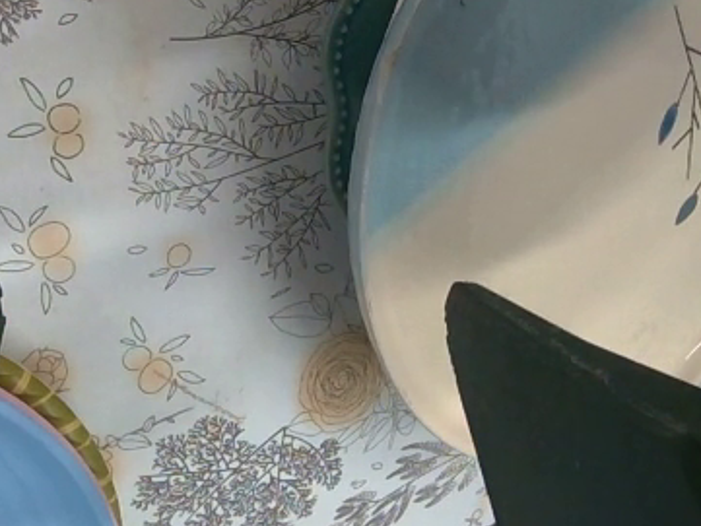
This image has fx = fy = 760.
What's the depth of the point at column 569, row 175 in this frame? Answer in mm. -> 251 millimetres
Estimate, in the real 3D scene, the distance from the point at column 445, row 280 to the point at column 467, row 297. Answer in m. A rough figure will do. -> 0.09 metres
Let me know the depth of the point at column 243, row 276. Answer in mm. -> 259 millimetres
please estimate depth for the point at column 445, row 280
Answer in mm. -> 234 millimetres
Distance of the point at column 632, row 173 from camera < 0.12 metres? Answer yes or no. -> No
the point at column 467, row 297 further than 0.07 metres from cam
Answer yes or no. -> Yes
